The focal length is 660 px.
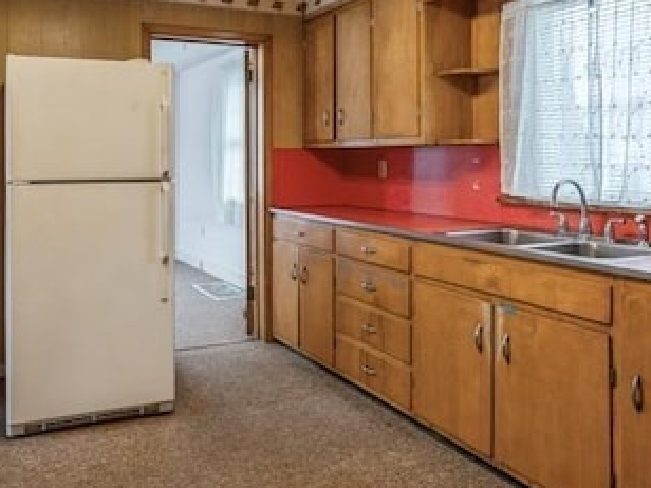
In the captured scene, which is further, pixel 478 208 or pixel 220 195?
pixel 220 195

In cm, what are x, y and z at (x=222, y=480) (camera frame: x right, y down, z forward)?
(-41, 90, 261)

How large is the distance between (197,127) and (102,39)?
377 centimetres

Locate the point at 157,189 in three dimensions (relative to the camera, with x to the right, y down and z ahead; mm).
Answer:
(-812, -265, 3070)

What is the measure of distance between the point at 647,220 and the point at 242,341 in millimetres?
2620

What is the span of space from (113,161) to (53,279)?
60cm

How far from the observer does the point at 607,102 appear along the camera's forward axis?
2842 mm

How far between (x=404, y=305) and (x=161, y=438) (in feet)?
4.08

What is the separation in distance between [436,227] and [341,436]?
3.46 feet

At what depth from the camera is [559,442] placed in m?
2.46

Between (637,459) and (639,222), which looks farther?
(639,222)

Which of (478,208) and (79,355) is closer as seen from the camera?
(79,355)

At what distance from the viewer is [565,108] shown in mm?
3025

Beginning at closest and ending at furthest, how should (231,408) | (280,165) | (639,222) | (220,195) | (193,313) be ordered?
1. (639,222)
2. (231,408)
3. (280,165)
4. (193,313)
5. (220,195)

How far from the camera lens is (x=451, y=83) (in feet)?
11.2

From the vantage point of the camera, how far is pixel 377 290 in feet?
10.9

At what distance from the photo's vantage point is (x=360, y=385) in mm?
3533

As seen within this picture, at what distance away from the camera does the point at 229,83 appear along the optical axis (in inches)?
255

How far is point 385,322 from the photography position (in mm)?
3278

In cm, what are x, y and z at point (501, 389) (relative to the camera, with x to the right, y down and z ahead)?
(64, 54, 266)

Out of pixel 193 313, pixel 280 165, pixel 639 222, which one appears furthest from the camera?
pixel 193 313

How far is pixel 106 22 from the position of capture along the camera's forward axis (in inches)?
145

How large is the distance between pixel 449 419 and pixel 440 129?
54.7 inches
